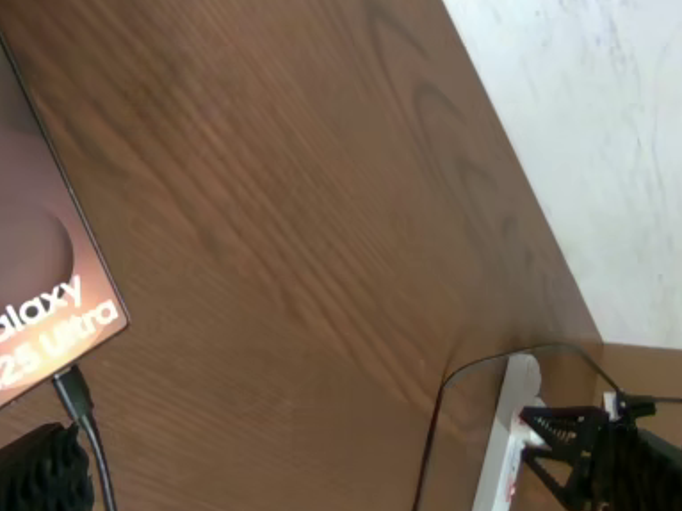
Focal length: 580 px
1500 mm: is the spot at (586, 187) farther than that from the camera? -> no
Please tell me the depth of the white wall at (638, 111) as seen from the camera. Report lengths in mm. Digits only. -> 597
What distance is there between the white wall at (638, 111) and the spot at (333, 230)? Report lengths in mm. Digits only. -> 380
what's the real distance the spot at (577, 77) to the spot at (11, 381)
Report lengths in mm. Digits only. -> 563
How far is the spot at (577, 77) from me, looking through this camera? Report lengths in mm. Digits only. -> 586
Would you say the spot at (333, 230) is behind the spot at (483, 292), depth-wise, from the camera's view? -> no
